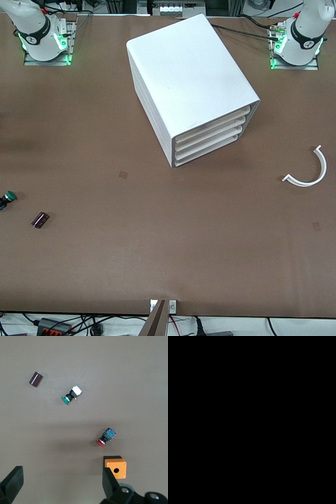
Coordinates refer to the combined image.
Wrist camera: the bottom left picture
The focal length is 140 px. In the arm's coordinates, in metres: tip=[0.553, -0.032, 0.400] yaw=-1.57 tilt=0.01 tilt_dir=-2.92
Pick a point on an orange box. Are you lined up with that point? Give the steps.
Orange box: pixel (115, 467)
Spot straight below the gripper: (69, 423)
Gap right in the picture ≈ 0.179 m
Gap up in the picture ≈ -0.170 m
Picture right, in the arm's axes = (cos(yaw), sin(yaw)) = (cos(-1.57), sin(-1.57)) = (0.001, -1.000)
Picture up, in the arm's axes = (-sin(yaw), cos(yaw)) = (1.000, 0.001)
Move = gap right × picture right + gap up × picture up = 0.179 × (0.001, -1.000) + (-0.170) × (1.000, 0.001) = (-0.170, -0.179) m
Target = tip + move = (0.553, -0.032) + (-0.170, -0.179) = (0.383, -0.211) m
Distance to move = √((-0.170)² + (-0.179)²) = 0.247 m
Lined up (within 0.02 m)? 0.247 ≥ 0.02, so no
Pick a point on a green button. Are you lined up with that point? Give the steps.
Green button: pixel (72, 395)
Spot straight below the gripper: (69, 423)
Gap right in the picture ≈ 0.014 m
Gap up in the picture ≈ 0.112 m
Picture right, in the arm's axes = (cos(yaw), sin(yaw)) = (cos(-1.57), sin(-1.57)) = (0.001, -1.000)
Picture up, in the arm's axes = (-sin(yaw), cos(yaw)) = (1.000, 0.001)
Move = gap right × picture right + gap up × picture up = 0.014 × (0.001, -1.000) + 0.112 × (1.000, 0.001) = (0.112, -0.014) m
Target = tip + move = (0.553, -0.032) + (0.112, -0.014) = (0.665, -0.046) m
Distance to move = √(0.112² + (-0.014)²) = 0.113 m
Lined up (within 0.02 m)? 0.113 ≥ 0.02, so no
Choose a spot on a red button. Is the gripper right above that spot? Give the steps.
Red button: pixel (105, 437)
Spot straight below the gripper: (69, 423)
Gap right in the picture ≈ 0.147 m
Gap up in the picture ≈ -0.059 m
Picture right, in the arm's axes = (cos(yaw), sin(yaw)) = (cos(-1.57), sin(-1.57)) = (0.001, -1.000)
Picture up, in the arm's axes = (-sin(yaw), cos(yaw)) = (1.000, 0.001)
Move = gap right × picture right + gap up × picture up = 0.147 × (0.001, -1.000) + (-0.059) × (1.000, 0.001) = (-0.059, -0.147) m
Target = tip + move = (0.553, -0.032) + (-0.059, -0.147) = (0.494, -0.179) m
Distance to move = √((-0.059)² + (-0.147)²) = 0.158 m
Lined up (within 0.02 m)? 0.158 ≥ 0.02, so no
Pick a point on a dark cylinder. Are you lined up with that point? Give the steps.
Dark cylinder: pixel (35, 379)
Spot straight below the gripper: (69, 423)
Gap right in the picture ≈ -0.123 m
Gap up in the picture ≈ 0.174 m
Picture right, in the arm's axes = (cos(yaw), sin(yaw)) = (cos(-1.57), sin(-1.57)) = (0.001, -1.000)
Picture up, in the arm's axes = (-sin(yaw), cos(yaw)) = (1.000, 0.001)
Move = gap right × picture right + gap up × picture up = -0.123 × (0.001, -1.000) + 0.174 × (1.000, 0.001) = (0.174, 0.123) m
Target = tip + move = (0.553, -0.032) + (0.174, 0.123) = (0.727, 0.091) m
Distance to move = √(0.174² + 0.123²) = 0.213 m
Lined up (within 0.02 m)? 0.213 ≥ 0.02, so no
